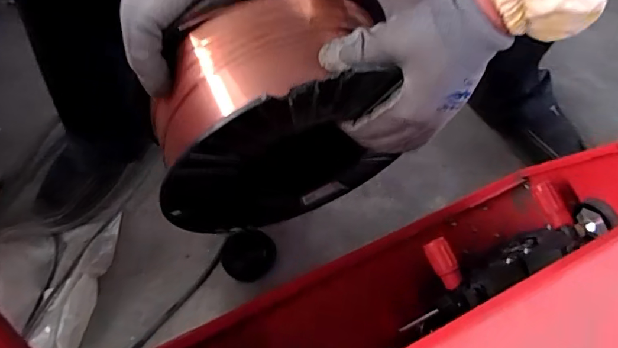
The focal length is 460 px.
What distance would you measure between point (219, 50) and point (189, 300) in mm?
349

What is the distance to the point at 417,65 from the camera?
327 mm

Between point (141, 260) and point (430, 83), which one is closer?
point (430, 83)

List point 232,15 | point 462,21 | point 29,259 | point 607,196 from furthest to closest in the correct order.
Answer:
point 29,259 → point 607,196 → point 232,15 → point 462,21

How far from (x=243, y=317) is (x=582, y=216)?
0.378 m

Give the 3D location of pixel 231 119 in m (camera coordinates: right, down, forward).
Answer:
(-0.053, -0.037, 0.313)

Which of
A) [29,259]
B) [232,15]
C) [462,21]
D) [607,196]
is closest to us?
[462,21]

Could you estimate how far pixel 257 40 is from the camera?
362 mm

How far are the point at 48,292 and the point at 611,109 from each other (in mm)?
896

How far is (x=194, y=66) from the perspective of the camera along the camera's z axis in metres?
0.355

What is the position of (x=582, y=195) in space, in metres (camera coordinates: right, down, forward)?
(0.294, 0.023, 0.487)

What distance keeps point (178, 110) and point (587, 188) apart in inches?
16.53

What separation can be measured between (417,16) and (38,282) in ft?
1.834

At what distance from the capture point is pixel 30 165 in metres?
0.700

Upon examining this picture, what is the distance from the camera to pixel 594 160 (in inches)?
18.27

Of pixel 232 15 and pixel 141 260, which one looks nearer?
pixel 232 15

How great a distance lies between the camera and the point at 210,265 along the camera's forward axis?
606mm

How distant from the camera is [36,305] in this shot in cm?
57.5

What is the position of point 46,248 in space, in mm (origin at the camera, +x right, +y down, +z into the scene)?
(-348, 98, 620)

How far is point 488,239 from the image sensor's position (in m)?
0.528

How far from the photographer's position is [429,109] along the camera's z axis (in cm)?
34.9

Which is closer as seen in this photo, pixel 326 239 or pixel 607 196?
pixel 607 196
